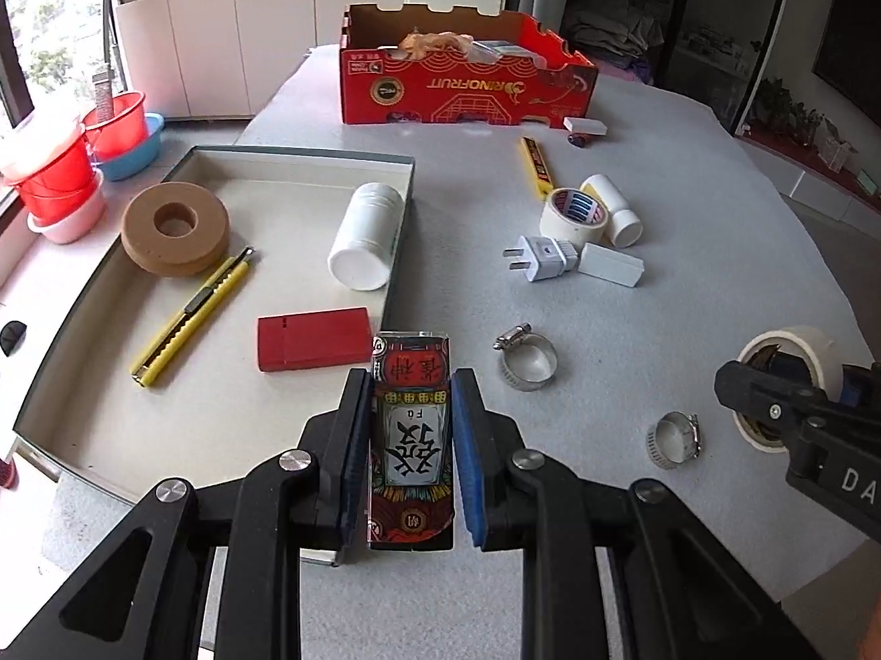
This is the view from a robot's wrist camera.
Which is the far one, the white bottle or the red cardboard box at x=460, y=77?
The red cardboard box.
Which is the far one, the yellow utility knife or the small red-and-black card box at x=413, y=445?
The yellow utility knife.
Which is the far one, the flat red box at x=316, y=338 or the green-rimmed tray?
The green-rimmed tray.
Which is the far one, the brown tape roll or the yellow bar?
The yellow bar.
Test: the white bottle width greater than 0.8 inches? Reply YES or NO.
YES.
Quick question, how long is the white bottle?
3.0 inches.
